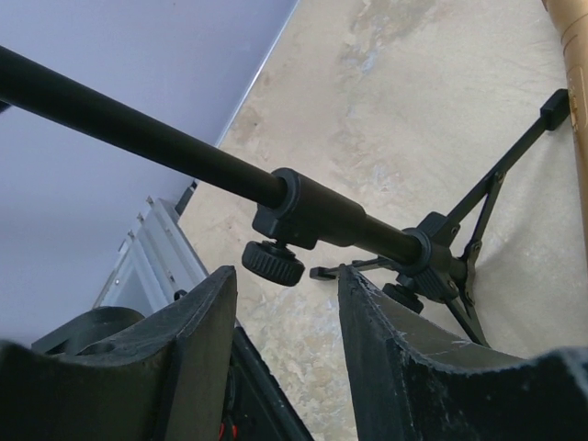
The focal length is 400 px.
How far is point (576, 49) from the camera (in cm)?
19.5
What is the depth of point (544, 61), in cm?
23.6
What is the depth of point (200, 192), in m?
0.484
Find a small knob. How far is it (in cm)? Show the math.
Location: (268, 259)
Edge pixels: (245, 247), (301, 275)
Apparent size = √((301 − 245)² + (275 − 247)²) = 63 px
Real size ≈ 2.1 cm
Distance = focal length × real size ÷ apparent size = 400 × 2.1 ÷ 63 = 13.3 cm
